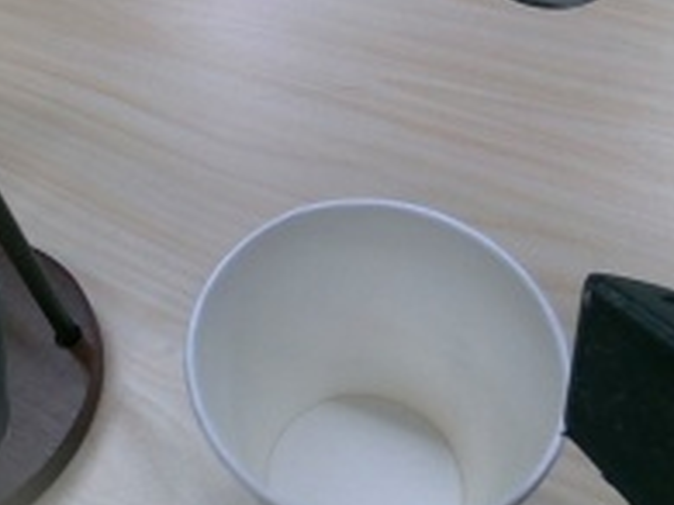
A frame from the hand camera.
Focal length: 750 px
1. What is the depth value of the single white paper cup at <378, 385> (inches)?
8.7 in.
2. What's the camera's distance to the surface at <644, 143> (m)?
0.282 m.
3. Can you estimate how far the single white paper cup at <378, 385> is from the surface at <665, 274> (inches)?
3.9 in.
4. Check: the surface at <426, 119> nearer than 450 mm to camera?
Yes.
